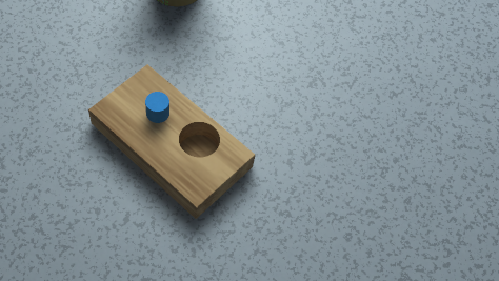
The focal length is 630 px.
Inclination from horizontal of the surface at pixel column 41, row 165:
0 deg
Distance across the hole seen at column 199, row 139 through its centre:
4.1 cm
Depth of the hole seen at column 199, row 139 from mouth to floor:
2.5 cm
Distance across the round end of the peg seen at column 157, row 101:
2.4 cm
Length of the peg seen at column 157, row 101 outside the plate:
2.1 cm
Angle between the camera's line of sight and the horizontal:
58 deg
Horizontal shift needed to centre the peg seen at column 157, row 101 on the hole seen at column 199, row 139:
5.1 cm
